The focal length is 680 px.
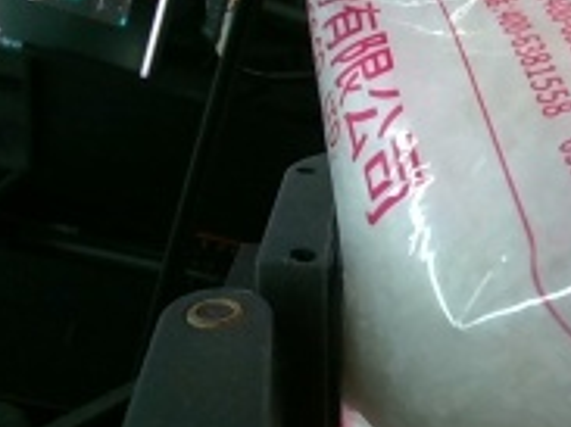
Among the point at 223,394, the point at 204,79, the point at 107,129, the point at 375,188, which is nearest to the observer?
the point at 223,394

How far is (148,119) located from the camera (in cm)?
175.1

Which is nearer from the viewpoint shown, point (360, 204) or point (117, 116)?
point (360, 204)

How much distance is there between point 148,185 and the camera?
1.815m

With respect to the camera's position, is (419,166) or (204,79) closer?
(419,166)

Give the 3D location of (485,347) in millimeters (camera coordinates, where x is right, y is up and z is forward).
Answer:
(22, -14, 70)

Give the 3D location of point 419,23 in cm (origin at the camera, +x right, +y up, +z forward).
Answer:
(1.9, 2.7, 9.5)

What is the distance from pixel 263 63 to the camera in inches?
60.53

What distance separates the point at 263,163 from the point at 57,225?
0.532m

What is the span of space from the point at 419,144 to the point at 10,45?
171.4 cm

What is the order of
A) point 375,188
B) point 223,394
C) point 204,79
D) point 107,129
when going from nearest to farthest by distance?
point 223,394 → point 375,188 → point 204,79 → point 107,129

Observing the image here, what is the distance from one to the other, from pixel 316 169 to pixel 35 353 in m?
1.671

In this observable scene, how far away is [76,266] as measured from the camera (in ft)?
5.270

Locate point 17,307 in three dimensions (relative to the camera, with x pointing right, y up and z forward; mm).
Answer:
(-586, -209, 1620)

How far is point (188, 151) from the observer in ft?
5.820

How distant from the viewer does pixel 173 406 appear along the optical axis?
0.205ft

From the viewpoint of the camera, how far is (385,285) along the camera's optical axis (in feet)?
0.268

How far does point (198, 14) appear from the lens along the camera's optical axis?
1.597m

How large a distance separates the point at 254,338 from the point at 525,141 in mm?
38

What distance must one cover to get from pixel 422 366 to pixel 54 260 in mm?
1611

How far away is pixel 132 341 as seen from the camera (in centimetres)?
165.9

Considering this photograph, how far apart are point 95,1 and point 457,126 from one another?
1.640 meters
